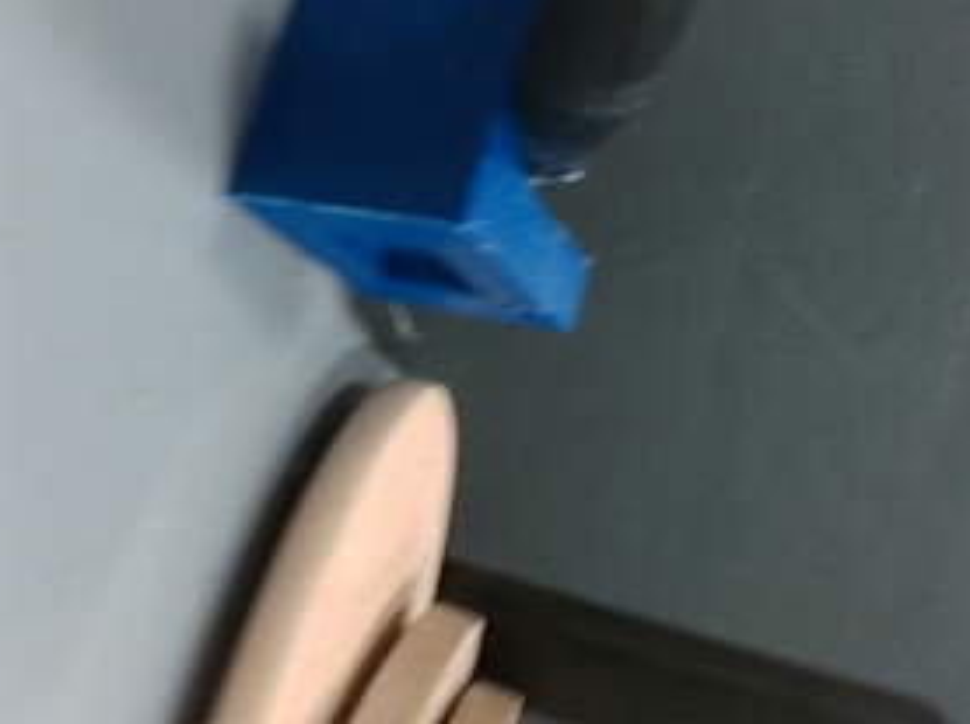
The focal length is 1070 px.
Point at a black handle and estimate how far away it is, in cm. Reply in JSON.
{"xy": [621, 8], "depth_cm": 10.0}
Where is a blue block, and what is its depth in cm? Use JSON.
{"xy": [411, 113], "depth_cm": 14.3}
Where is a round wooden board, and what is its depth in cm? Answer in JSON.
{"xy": [358, 568], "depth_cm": 20.1}
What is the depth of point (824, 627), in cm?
42.2
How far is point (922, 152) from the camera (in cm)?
37.4
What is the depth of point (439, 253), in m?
0.150
